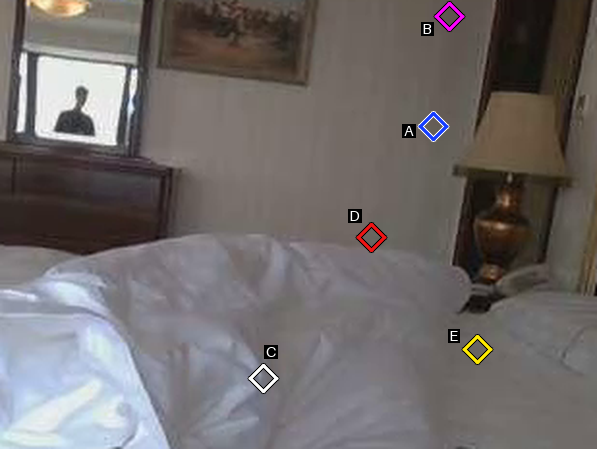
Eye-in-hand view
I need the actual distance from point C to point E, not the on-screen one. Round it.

about 125 centimetres

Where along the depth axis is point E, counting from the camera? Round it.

about 184 centimetres

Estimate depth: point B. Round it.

about 418 centimetres

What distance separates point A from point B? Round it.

about 57 centimetres

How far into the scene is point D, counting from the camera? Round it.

about 423 centimetres

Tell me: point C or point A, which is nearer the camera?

point C

